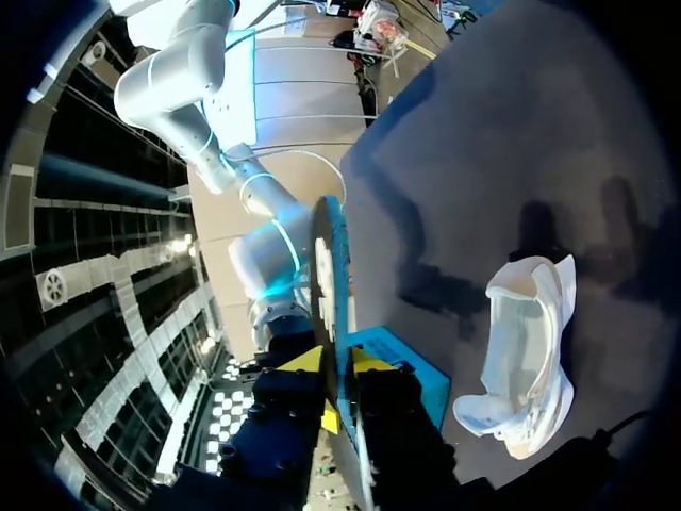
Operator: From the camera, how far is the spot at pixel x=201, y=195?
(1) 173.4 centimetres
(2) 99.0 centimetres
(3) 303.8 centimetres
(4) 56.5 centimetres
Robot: 1
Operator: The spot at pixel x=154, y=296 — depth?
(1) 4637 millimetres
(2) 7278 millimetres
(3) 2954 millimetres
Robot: 1
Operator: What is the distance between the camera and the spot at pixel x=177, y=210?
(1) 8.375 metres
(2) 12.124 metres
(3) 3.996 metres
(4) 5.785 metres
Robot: 4
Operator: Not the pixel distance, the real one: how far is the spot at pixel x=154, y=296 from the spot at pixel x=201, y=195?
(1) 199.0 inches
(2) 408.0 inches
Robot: 1
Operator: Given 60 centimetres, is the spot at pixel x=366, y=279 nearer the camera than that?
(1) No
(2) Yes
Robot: 1
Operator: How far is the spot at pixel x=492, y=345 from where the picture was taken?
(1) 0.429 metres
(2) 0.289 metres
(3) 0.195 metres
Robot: 3
